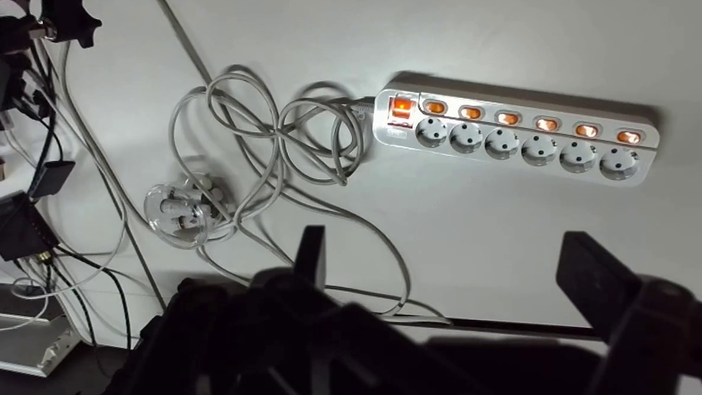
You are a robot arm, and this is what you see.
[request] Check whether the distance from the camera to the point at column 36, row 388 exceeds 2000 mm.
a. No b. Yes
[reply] a. No
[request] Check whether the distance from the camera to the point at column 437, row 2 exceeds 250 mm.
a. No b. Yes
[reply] b. Yes
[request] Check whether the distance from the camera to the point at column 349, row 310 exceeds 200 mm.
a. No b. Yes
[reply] a. No
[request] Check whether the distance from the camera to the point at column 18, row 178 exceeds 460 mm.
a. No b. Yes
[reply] b. Yes
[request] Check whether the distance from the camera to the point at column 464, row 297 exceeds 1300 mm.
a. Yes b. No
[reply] b. No
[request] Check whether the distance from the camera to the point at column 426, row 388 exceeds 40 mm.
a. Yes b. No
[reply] a. Yes
